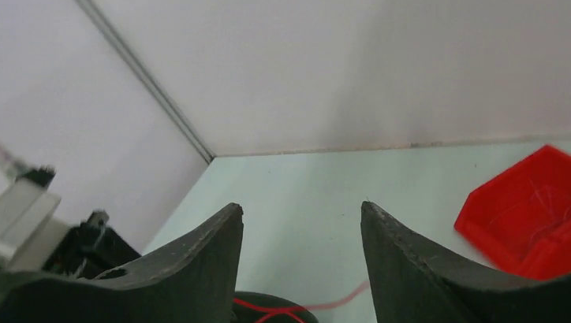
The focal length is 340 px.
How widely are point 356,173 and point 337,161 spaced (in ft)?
0.251

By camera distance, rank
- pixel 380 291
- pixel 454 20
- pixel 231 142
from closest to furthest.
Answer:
pixel 380 291, pixel 454 20, pixel 231 142

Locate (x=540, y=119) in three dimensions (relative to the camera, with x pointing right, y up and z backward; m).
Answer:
(0.462, 0.077, -0.588)

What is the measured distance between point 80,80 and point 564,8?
38.52 inches

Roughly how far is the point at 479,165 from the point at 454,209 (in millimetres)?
112

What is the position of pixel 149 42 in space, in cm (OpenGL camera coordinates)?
(-34.6, 30.3, -88.8)

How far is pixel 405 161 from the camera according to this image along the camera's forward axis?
709 mm

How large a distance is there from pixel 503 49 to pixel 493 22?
50mm

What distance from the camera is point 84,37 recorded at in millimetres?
864

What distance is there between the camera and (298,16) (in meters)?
0.657

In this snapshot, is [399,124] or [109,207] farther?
[109,207]

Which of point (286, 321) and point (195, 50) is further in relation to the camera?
point (195, 50)

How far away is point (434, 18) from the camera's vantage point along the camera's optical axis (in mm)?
551

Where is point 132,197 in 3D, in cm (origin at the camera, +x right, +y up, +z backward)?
(-41.8, -9.9, -94.5)

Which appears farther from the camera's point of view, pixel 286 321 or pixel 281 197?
pixel 281 197

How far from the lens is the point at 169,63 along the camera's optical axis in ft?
2.991

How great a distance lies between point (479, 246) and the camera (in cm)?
47.1

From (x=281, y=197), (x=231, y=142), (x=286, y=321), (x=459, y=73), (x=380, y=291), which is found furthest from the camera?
(x=231, y=142)

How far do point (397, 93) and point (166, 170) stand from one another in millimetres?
701

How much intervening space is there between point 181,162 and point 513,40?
0.901m

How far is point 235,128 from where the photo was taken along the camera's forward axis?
3.227 feet

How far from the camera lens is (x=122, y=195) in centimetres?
92.7

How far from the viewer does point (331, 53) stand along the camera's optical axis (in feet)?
2.235
